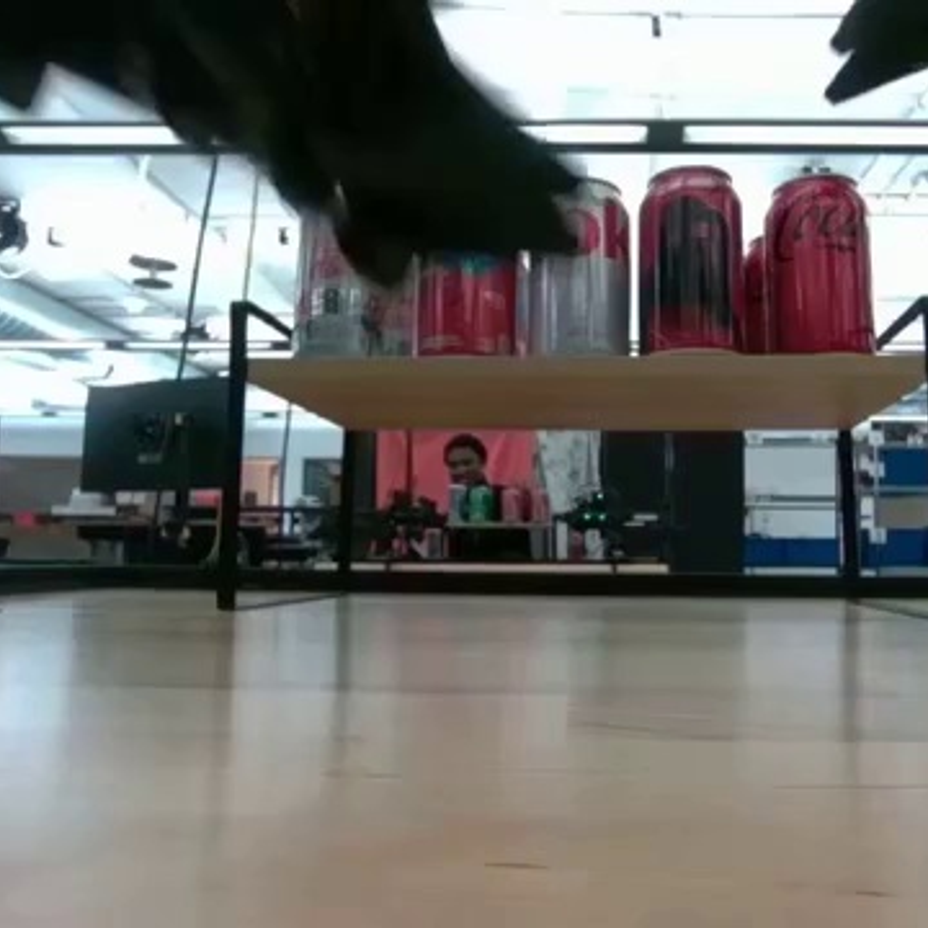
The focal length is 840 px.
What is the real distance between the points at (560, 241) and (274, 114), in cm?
11.4
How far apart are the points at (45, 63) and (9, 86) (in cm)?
1.8
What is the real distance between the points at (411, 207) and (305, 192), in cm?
3.8
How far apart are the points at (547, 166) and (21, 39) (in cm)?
18.2
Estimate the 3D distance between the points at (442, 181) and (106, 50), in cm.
12.1
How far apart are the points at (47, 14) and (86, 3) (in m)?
0.015
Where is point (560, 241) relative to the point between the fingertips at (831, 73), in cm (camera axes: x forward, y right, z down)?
-19.9, -15.9, 15.2
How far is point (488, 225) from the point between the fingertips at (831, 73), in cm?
30.5
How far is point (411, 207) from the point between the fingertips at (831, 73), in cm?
31.7
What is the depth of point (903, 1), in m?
0.436
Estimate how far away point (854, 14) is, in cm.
44.8
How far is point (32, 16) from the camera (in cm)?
26.6
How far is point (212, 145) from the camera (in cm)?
27.9
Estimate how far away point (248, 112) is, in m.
0.217
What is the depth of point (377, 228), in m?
0.311
